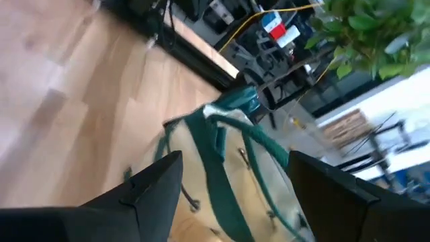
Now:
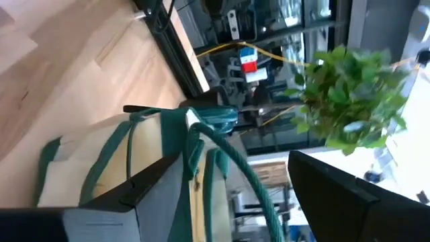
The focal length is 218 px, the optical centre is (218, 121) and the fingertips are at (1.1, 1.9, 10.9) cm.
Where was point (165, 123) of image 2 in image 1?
[191, 124]
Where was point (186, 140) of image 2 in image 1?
[208, 132]
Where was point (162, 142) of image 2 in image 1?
[195, 141]
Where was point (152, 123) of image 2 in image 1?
[182, 128]
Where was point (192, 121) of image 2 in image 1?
[207, 115]
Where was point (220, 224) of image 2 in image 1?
[279, 192]
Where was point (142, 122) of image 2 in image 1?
[174, 130]
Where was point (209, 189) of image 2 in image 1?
[255, 164]
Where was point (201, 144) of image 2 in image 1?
[222, 130]
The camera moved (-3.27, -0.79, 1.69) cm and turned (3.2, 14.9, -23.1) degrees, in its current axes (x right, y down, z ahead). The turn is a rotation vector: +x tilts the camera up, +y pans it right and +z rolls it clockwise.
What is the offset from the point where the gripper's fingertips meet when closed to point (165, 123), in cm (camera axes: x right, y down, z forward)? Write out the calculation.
In image 1: (191, 124)
Lens distortion: small
Without the rotation = (191, 124) rotated by (-3.2, -14.9, 23.1) degrees = (130, 113)
Shift in x = 130 - 165 = -35 px
Pixels from centre = 130 - 218 = -88 px
Depth = (focal length * move right - pixels from centre * move ahead) / shift = (218 * (-3.27) - (-88) * 1.69) / (-35) = (-712.86 - (-148.72)) / (-35) = -564.14 / (-35) = 16.1 cm
Right of the camera = (x - centre x) * depth / focal length = (165 - 218) * 16.1 / 218 = -3.9 cm
Down from the camera = (y - centre y) * depth / focal length = (123 - 121) * 16.1 / 218 = 0.1 cm
From the fingertips = (right, down, depth) - fingertips = (-3.9, 0.1, 16.1) - (1.1, 1.9, 10.9) = (-5.0, -1.8, 5.2) cm
Is that point where the fingertips would close? no
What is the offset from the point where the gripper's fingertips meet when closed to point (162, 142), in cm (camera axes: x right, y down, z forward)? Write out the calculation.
In image 1: (195, 141)
Lens distortion: small
Without the rotation = (195, 141) rotated by (-3.2, -14.9, 23.1) degrees = (127, 132)
Shift in x = 127 - 162 = -35 px
Pixels from centre = 127 - 218 = -91 px
Depth = (focal length * move right - pixels from centre * move ahead) / shift = (218 * (-3.27) - (-91) * 1.69) / (-35) = (-712.86 - (-153.79)) / (-35) = -559.07 / (-35) = 16.0 cm
Right of the camera = (x - centre x) * depth / focal length = (162 - 218) * 16.0 / 218 = -4.1 cm
Down from the camera = (y - centre y) * depth / focal length = (142 - 121) * 16.0 / 218 = 1.5 cm
From the fingertips = (right, down, depth) - fingertips = (-4.1, 1.5, 16.0) - (1.1, 1.9, 10.9) = (-5.2, -0.4, 5.1) cm
Is that point where the fingertips would close? no
